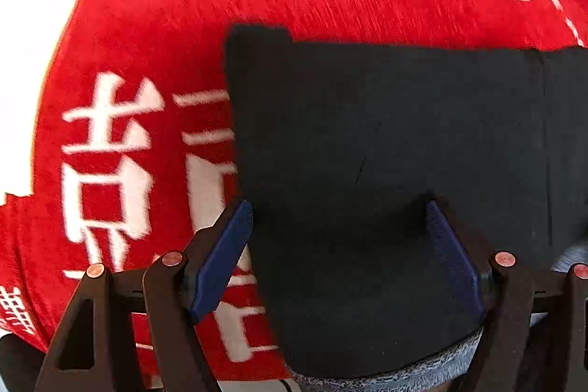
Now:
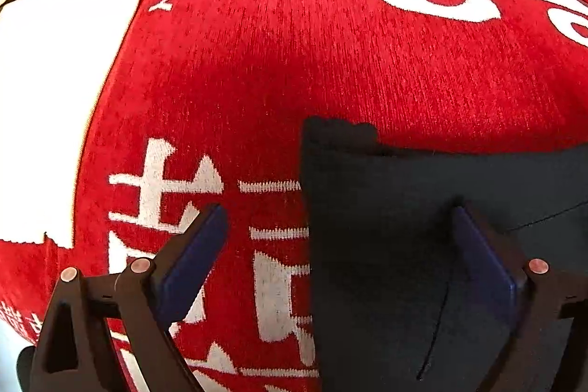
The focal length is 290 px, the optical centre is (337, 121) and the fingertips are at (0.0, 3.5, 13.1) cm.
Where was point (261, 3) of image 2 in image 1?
out of view
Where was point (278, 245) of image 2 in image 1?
[209, 147]
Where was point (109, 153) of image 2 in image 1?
[65, 97]
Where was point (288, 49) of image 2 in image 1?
out of view
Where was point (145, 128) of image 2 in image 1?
[97, 68]
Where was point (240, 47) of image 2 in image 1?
out of view
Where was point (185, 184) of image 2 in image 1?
[131, 106]
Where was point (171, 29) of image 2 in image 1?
out of view
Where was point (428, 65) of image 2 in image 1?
[338, 0]
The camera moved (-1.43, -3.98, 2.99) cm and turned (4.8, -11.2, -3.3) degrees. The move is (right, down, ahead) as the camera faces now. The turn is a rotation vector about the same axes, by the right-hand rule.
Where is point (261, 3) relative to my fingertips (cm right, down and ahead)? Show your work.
Match in image 1: out of view, so can't triangulate
Depth ≈ 21.9 cm
Right of the camera ≈ -6.3 cm
Down from the camera ≈ -9.8 cm
From the fingertips = (right, down, depth) - fingertips = (-6.3, -9.8, 21.9) - (0.0, 3.5, 13.1) = (-6.3, -13.3, 8.8) cm
If I closed now, would that point be between the fingertips? no
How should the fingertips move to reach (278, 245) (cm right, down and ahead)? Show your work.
Match in image 1: (209, 147)
Lens distortion: too large to triangulate
Depth ≈ 14.2 cm
Right of the camera ≈ -3.2 cm
Down from the camera ≈ 6.6 cm
From the fingertips = (right, down, depth) - fingertips = (-3.2, 6.6, 14.2) - (0.0, 3.5, 13.1) = (-3.2, 3.1, 1.1) cm
If I closed now, would that point be between the fingertips? no
